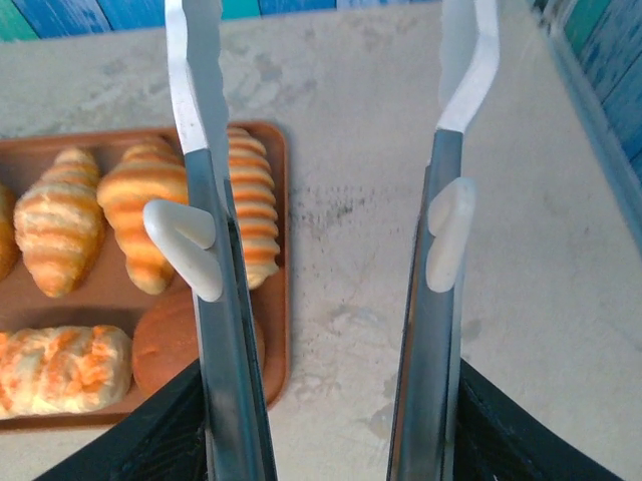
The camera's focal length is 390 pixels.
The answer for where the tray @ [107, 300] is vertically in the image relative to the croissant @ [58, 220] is down.
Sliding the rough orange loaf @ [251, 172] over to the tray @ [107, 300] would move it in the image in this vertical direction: down.
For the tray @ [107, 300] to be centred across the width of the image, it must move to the right.
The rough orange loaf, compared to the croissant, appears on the right side in the image.
